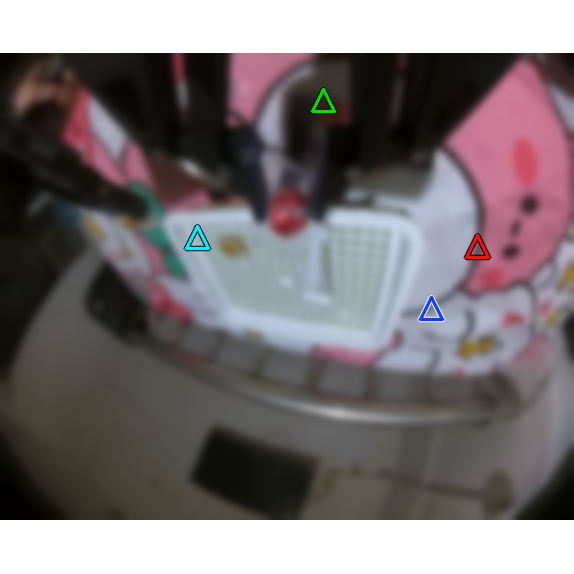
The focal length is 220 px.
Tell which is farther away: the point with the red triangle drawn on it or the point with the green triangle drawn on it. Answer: Farther: the point with the red triangle drawn on it
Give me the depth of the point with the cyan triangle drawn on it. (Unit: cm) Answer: It's 30.4 cm away.
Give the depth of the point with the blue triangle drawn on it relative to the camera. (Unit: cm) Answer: Roughly 26.7 cm from the viewpoint.
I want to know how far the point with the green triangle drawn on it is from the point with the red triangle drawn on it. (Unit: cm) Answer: roughly 21.3 cm
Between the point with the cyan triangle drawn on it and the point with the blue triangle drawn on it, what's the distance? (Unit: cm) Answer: About 35.6 cm, straight-line.
